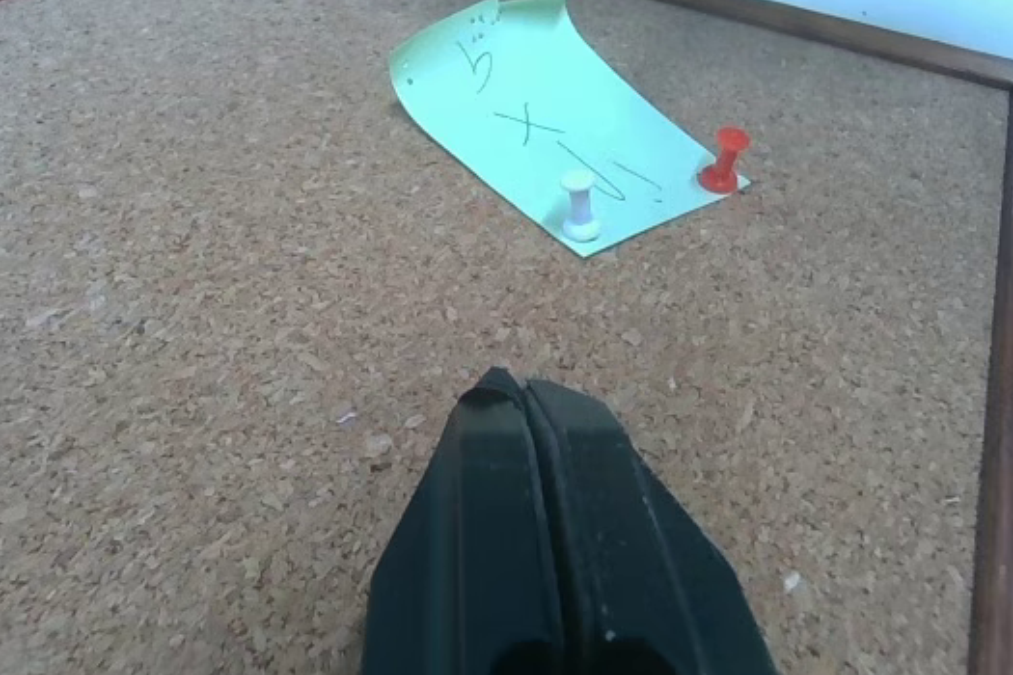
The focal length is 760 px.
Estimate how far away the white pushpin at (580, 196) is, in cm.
14.8
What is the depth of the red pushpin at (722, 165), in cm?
15.0
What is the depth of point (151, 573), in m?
0.093
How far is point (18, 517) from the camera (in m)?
0.097
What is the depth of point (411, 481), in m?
0.105
